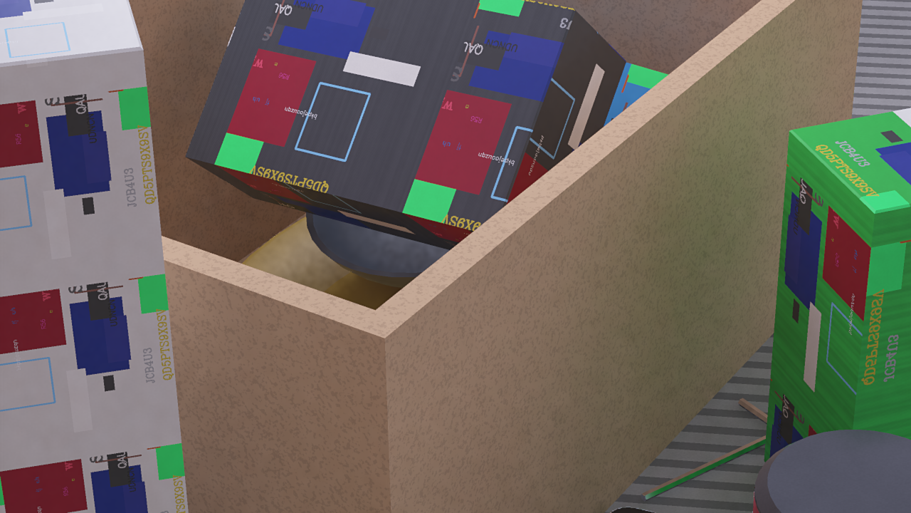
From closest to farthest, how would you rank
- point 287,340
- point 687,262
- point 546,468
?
point 287,340 < point 546,468 < point 687,262

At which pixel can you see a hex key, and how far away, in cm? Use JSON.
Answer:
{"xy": [713, 462], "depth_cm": 90.9}

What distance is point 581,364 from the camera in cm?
82.6

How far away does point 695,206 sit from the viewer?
34.58 inches

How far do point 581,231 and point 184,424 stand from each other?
16.1 centimetres

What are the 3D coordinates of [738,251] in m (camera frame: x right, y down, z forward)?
(0.123, -0.002, 0.932)

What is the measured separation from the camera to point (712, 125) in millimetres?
869

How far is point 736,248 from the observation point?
0.930 m

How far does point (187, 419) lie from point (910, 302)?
0.889 feet

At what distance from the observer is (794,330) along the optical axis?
860 millimetres

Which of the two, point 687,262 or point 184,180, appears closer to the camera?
point 687,262

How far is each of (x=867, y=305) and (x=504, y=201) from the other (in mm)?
146

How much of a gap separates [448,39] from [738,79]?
120 millimetres

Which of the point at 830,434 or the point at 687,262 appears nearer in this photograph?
the point at 830,434

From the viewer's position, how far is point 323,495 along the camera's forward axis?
74.3 cm

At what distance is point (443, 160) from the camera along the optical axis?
0.859m

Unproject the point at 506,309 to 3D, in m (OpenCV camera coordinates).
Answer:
(0.018, 0.019, 0.758)

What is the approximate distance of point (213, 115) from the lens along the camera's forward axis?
917 mm
